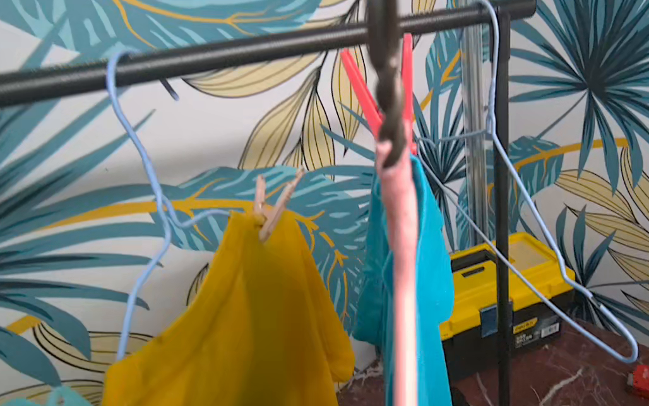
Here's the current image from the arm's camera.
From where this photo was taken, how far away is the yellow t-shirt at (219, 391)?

295 mm

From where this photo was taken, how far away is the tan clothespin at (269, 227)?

417 mm

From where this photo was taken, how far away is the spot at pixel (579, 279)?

837 mm

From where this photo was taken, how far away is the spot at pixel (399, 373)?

70 mm

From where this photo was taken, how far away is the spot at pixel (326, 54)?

723 mm

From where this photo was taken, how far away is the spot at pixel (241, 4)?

637 mm

